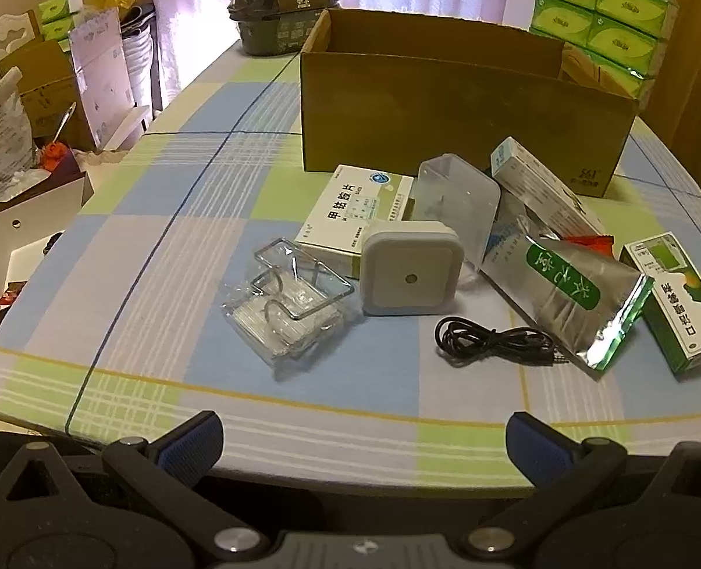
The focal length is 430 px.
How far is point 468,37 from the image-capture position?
1.774 ft

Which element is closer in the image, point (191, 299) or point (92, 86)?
point (191, 299)

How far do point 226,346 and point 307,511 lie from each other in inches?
5.38

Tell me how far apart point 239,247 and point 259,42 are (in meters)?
0.54

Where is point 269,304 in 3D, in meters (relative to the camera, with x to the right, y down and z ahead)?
(-0.061, 0.015, 0.322)

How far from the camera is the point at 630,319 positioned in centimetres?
28.9

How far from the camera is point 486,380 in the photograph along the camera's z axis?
30.0cm

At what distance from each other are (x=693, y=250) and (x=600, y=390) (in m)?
0.35

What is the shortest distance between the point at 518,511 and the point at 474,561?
17 mm

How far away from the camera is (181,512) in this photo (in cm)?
7.1

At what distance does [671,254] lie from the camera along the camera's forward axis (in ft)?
1.09

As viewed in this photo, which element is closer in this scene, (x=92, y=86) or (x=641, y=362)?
(x=641, y=362)

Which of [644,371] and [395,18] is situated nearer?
[644,371]

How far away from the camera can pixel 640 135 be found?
0.69 m

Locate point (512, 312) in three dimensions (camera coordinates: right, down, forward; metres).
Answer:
(0.135, 0.023, 0.342)

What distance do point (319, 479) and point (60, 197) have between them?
95.4 centimetres

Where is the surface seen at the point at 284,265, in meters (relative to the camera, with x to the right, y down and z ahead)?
(-0.056, -0.017, 0.364)

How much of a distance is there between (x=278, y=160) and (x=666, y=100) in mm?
968

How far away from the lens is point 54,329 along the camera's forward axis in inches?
12.36

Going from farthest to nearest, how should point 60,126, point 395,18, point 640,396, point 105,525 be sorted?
point 60,126
point 395,18
point 640,396
point 105,525

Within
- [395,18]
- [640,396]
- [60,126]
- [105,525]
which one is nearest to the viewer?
[105,525]

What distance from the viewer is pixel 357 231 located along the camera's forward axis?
0.38 m

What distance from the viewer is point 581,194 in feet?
1.50
